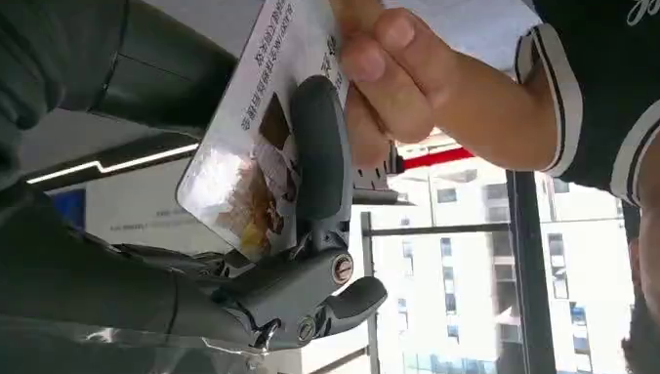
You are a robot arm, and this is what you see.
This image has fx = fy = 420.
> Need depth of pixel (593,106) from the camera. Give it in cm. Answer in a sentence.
The camera is separated from pixel (593,106) by 54.0 cm.
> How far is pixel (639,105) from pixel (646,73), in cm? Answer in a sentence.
The Euclidean distance from pixel (639,105) to pixel (646,73) measures 4.0 cm.
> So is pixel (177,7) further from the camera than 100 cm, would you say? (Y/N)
Y.
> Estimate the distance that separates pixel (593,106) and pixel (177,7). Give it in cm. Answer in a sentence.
The actual distance between pixel (593,106) and pixel (177,7) is close to 206.8 cm.
